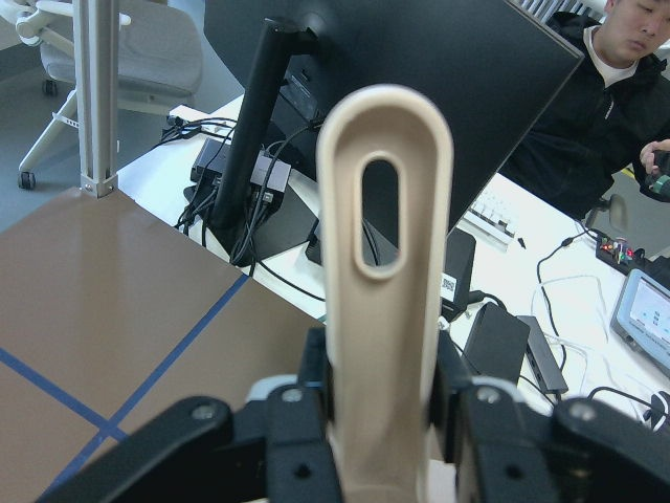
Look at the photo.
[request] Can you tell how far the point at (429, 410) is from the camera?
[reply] Close to 0.141m.
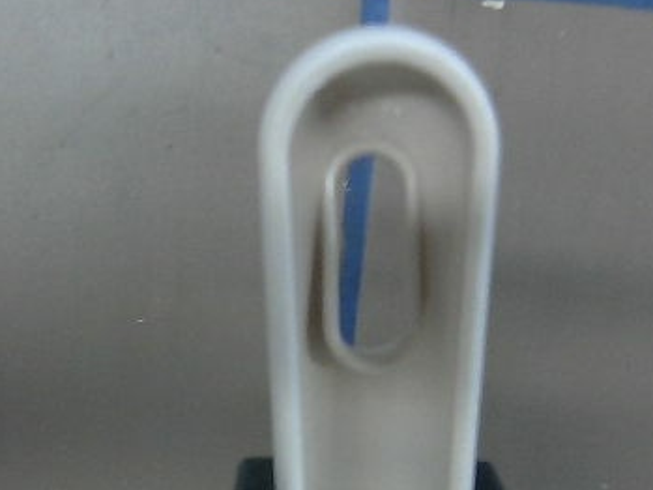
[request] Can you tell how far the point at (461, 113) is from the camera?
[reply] Close to 0.154m.
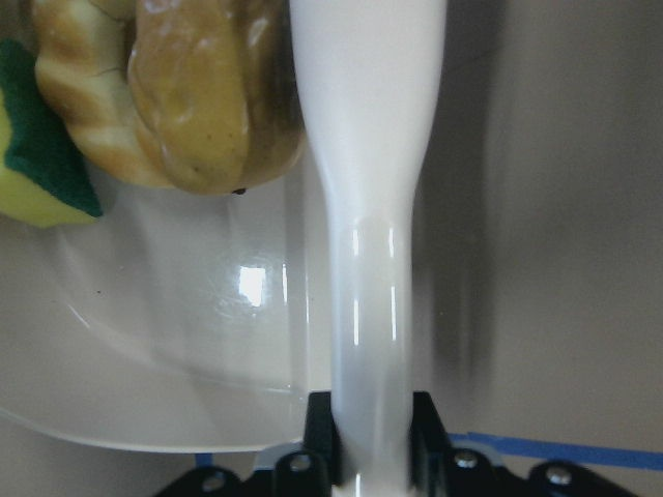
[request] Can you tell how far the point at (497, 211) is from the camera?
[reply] Close to 0.202m.
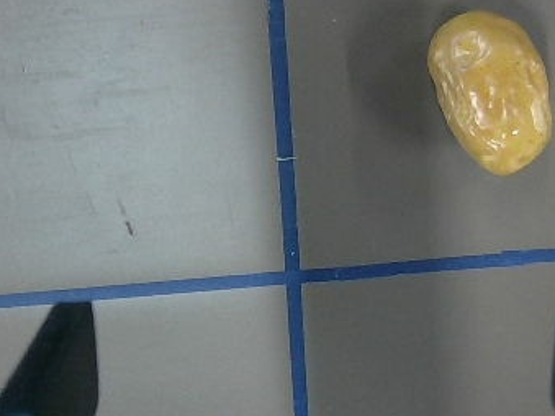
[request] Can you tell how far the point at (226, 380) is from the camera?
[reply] Close to 0.535m.
